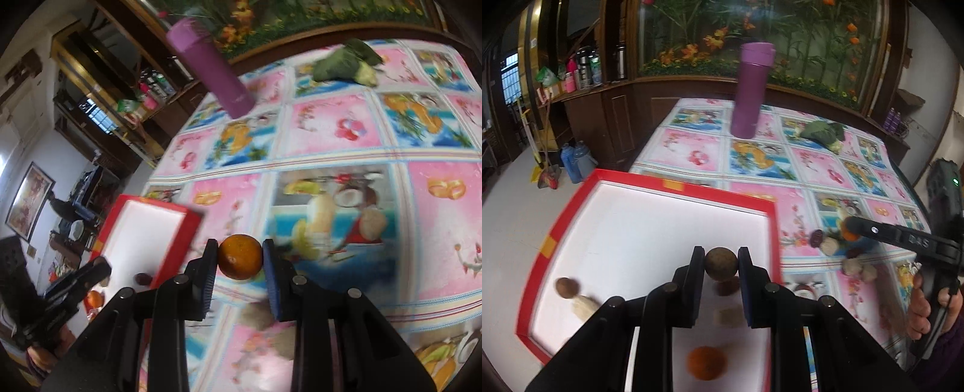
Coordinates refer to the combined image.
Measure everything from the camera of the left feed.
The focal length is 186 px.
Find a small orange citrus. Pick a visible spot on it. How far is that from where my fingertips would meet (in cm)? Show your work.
Where the fingertips would meet: pixel (240, 250), depth ≈ 12.9 cm
Small orange citrus: pixel (240, 261), depth ≈ 11.1 cm
Forward = object depth - fingertip depth = 11.1 - 12.9 = -1.8 cm
Right of the fingertips ≈ 0.0 cm
Down from the fingertips ≈ 0.2 cm
Straight-line distance = √(forward² + right² + down²) = √((-1.8)² + 0.0² + 0.2²) = 1.8 cm
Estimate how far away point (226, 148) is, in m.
0.30
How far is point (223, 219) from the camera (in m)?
0.21
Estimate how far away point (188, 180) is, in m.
0.31
